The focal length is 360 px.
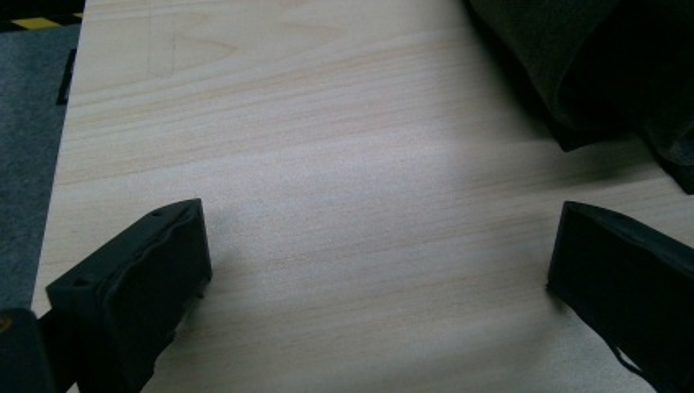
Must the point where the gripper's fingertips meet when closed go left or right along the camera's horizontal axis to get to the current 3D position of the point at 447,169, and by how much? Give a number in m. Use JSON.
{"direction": "right", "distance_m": 0.033}

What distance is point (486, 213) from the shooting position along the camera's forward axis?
0.14m

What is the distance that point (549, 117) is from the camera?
159mm

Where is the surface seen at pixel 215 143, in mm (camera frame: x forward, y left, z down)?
(157, 59, -24)

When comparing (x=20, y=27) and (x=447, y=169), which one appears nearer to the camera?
(x=447, y=169)

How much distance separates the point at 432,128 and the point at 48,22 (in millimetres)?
1590

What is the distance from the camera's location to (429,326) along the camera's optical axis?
124 millimetres

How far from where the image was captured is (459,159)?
0.15 meters

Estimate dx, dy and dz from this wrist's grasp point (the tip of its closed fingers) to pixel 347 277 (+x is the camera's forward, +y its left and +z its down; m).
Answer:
(0.019, 0.009, 0.023)

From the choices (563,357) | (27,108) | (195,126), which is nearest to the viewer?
(563,357)

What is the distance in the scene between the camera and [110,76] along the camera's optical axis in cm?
17.5

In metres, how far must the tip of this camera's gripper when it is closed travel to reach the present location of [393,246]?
0.03

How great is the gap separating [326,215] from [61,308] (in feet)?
0.31

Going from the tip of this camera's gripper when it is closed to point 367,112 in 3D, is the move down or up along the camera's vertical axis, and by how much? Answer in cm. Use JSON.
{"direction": "up", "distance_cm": 4.6}

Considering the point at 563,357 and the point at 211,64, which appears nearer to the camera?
the point at 563,357

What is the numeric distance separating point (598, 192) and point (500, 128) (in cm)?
4.6

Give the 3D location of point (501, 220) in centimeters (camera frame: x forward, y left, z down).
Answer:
(13.9, -6.1, 0.9)

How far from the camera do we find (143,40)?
7.26 inches

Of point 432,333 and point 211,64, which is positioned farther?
point 211,64

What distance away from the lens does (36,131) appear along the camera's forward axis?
3.275 feet

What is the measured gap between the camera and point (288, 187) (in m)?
0.15

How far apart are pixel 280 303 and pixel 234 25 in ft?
0.48

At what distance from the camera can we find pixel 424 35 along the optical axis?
0.18 meters

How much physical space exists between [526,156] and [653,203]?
0.168 ft

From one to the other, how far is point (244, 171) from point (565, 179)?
134mm

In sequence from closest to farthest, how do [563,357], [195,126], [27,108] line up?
[563,357], [195,126], [27,108]

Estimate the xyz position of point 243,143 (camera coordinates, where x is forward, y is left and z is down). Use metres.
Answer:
(0.157, 0.046, -0.024)
